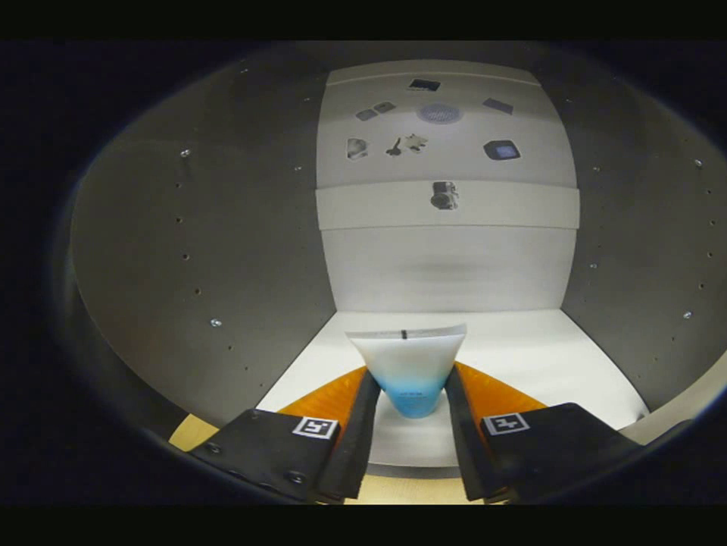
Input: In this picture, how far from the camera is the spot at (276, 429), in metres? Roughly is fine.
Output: Approximately 0.07 metres
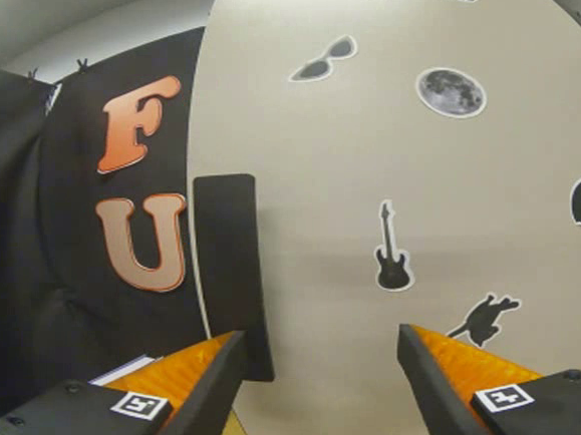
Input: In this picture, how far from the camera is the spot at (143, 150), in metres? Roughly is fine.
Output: Approximately 0.86 metres
